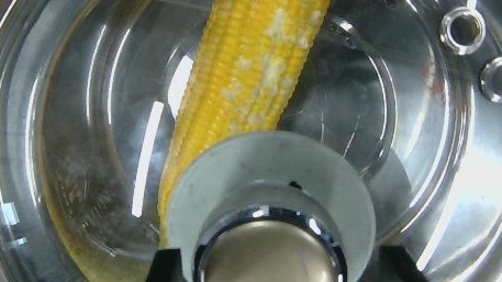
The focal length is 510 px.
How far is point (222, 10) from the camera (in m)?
0.230
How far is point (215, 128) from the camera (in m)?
0.234
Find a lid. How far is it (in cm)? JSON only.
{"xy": [443, 80], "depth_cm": 26.4}
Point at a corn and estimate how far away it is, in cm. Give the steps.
Position in the image: (269, 7)
Endpoints: (192, 73), (282, 109)
Size in pixels = √((282 − 192)² + (109 − 73)²) = 97 px
Physical size ≈ 4.6 cm
Depth = focal length × physical size / size in pixels = 510 × 4.6 / 97 = 24.2 cm
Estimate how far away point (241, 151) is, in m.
0.162
